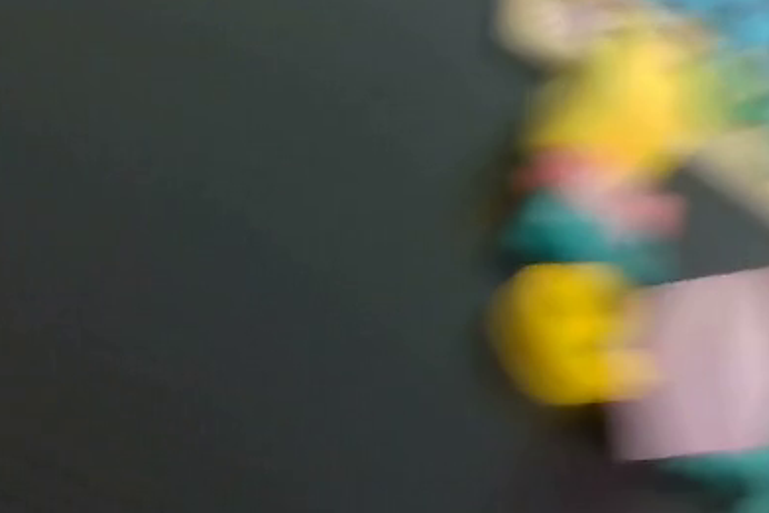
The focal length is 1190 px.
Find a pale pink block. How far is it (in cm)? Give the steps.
Pixel: (740, 350)
Edge pixels: (710, 277), (729, 449)
Apparent span = sqrt((729 - 710)^2 + (449 - 277)^2) = 173 px
Real span ≈ 4.8 cm
Depth = focal length * real span / apparent span = 1190 * 4.8 / 173 = 33.0 cm
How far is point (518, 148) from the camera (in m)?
0.39
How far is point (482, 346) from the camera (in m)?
0.31
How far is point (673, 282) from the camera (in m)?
0.38
